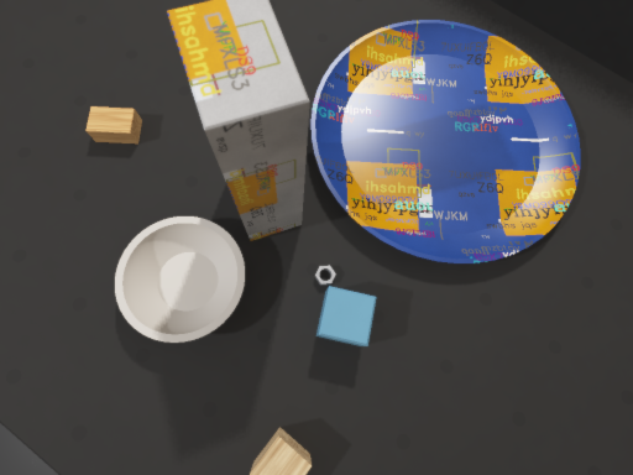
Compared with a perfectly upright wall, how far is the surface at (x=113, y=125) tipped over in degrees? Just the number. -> 88
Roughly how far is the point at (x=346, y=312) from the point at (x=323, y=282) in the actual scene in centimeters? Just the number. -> 3.6
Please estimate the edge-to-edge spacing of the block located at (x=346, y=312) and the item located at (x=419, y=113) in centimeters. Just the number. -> 4.1
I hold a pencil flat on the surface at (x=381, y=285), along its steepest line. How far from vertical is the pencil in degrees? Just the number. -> 90
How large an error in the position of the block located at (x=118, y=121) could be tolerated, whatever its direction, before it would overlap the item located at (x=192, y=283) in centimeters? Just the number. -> 7.8
